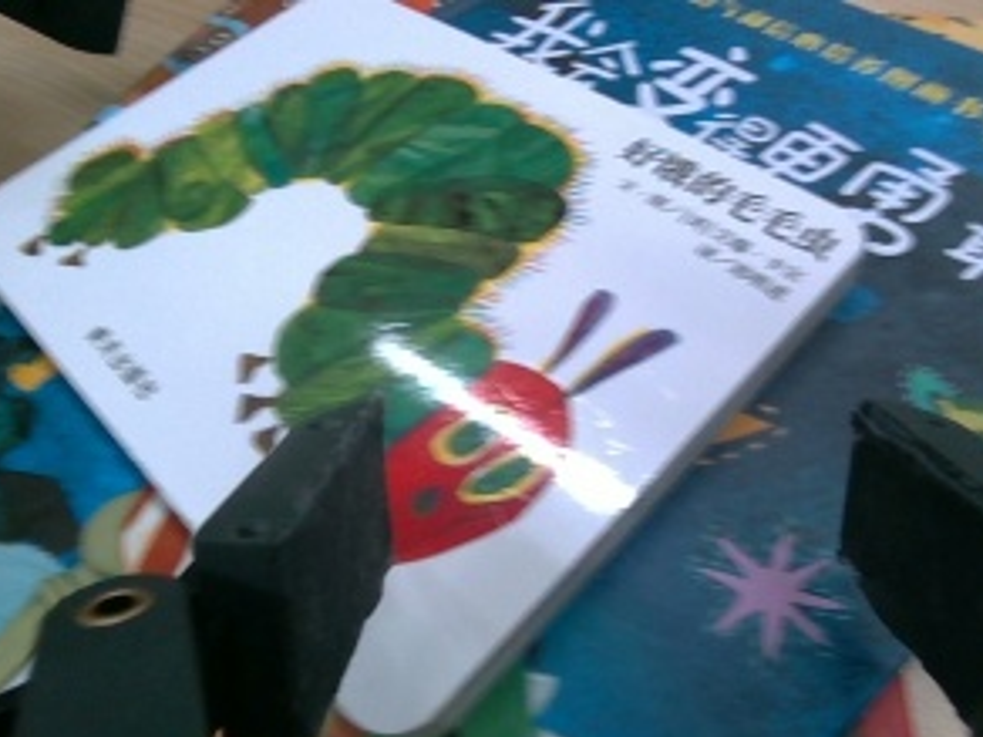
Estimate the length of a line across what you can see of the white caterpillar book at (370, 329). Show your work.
True size ≈ 12.7 cm
Opposite edges: (169, 497), (632, 112)
Apparent size = √((632 - 169)² + (497 - 112)²) = 602 px
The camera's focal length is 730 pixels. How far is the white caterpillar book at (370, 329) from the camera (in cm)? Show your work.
Depth = focal length · true size / apparent size = 730 · 12.7 / 602 = 15.4 cm
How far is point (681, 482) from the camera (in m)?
0.130
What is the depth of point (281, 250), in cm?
16.0
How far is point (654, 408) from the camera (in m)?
0.126
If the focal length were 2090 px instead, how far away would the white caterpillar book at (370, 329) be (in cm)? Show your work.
Depth = focal length · true size / apparent size = 2090 · 12.7 / 602 = 44.1 cm
